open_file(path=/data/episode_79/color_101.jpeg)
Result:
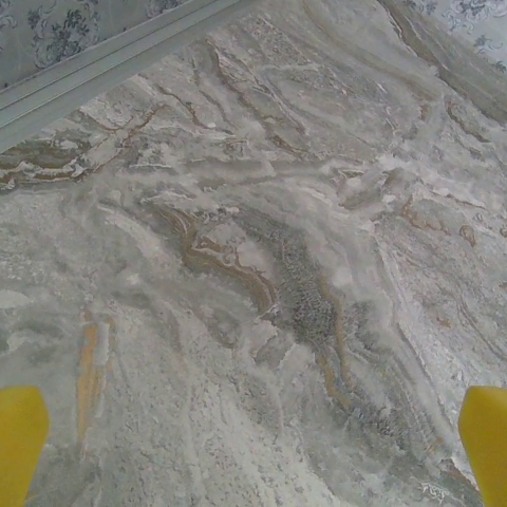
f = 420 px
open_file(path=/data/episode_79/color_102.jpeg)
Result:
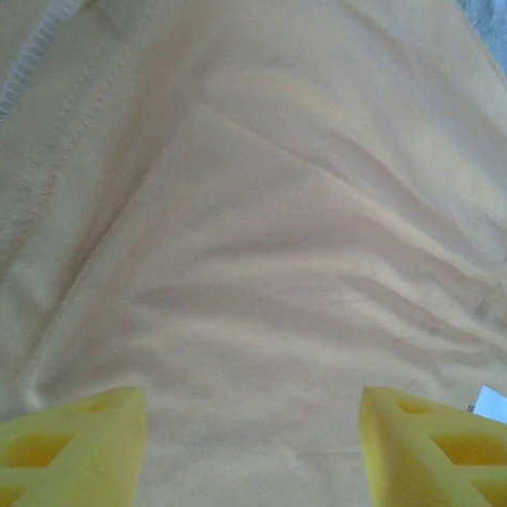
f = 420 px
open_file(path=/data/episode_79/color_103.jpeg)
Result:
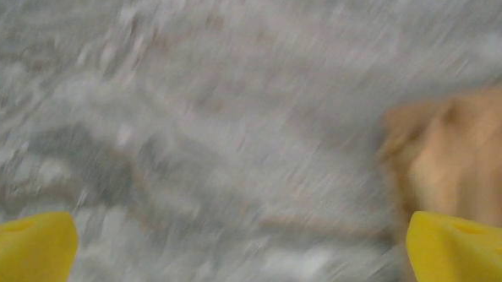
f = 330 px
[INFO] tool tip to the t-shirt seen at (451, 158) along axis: 8.5 cm
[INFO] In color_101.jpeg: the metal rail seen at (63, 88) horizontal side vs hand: left
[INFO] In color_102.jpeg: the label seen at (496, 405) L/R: right
